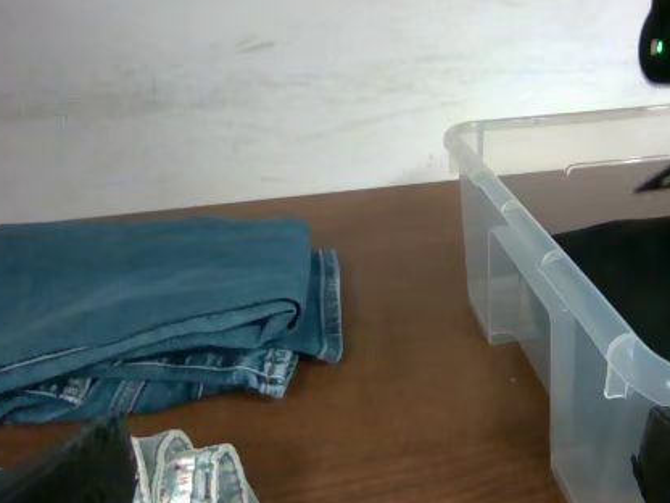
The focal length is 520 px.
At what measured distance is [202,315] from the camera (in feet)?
1.118

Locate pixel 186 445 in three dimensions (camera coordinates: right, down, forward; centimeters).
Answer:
(-7.0, 9.2, 25.5)

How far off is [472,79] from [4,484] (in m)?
0.584

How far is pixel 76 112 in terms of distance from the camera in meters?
0.574

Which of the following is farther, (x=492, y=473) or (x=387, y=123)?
(x=387, y=123)

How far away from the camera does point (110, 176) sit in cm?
60.8

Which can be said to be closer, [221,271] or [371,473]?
[371,473]

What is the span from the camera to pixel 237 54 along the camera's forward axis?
55.4 cm

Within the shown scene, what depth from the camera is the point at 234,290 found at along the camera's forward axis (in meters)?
0.374

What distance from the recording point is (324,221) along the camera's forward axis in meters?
0.563

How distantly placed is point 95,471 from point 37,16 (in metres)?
0.572

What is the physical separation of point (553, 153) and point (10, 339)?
381 mm

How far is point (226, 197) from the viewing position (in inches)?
24.65

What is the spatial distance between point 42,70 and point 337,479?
1.646 feet

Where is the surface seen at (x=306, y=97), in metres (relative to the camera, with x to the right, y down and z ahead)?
(-0.029, -0.167, 0.577)

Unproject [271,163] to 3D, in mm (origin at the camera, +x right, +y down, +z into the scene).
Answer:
(-71, -100, 610)

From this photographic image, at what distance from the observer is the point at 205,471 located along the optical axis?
241 mm

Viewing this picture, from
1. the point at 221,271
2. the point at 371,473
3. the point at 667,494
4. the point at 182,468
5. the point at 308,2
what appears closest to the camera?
the point at 667,494

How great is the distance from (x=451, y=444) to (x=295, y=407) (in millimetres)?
100

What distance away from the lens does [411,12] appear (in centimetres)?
54.0

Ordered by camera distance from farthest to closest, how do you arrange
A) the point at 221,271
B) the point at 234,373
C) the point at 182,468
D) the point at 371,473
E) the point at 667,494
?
1. the point at 221,271
2. the point at 234,373
3. the point at 371,473
4. the point at 182,468
5. the point at 667,494

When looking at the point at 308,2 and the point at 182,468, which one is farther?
the point at 308,2

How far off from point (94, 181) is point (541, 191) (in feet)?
1.584
